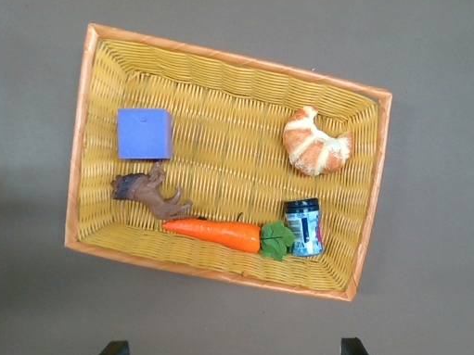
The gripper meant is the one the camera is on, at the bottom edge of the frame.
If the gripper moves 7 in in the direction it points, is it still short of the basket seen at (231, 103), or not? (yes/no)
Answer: yes
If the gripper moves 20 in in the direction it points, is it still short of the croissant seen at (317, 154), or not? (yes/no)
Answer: no
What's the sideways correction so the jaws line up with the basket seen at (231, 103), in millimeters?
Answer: left by 28 mm
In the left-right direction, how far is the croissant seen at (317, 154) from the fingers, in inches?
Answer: right by 3.6 in
